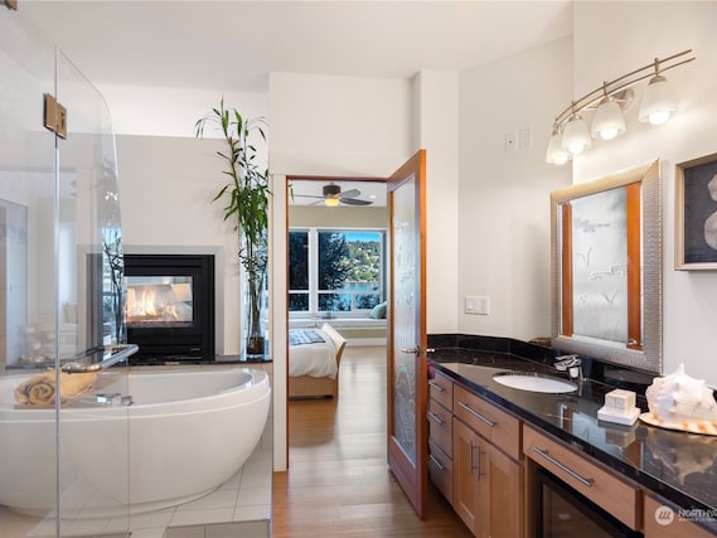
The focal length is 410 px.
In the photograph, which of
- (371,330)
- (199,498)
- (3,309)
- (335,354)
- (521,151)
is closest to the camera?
(3,309)

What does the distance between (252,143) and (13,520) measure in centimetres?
333

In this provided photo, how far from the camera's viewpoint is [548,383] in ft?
6.82

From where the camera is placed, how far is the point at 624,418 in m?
1.44

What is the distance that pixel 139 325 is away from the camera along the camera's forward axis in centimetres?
334

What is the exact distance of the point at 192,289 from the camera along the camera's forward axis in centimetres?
342

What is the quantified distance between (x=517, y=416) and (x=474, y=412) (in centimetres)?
38

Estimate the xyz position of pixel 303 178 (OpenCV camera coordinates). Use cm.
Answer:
(-42, -68, 310)

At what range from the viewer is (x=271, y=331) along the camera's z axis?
3.01 metres

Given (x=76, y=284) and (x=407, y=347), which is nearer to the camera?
(x=76, y=284)

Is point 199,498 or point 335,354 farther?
point 335,354

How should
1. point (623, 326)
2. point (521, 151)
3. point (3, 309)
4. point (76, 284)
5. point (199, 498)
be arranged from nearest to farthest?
point (3, 309), point (76, 284), point (623, 326), point (199, 498), point (521, 151)

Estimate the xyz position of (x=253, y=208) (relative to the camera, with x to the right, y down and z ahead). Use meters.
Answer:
(-0.78, -0.45, 3.05)

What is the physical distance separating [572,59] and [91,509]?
346 centimetres

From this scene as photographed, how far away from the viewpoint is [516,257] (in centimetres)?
278

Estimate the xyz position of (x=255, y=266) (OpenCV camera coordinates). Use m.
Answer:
(-0.80, -0.02, 3.16)

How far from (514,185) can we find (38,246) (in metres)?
2.59

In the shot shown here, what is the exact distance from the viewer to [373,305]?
838 cm

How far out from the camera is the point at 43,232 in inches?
50.2

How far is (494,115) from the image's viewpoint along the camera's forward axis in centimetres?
289

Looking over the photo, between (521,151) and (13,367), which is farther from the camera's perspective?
(521,151)

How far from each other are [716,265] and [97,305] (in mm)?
2374

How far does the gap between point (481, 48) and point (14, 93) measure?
2.60 m
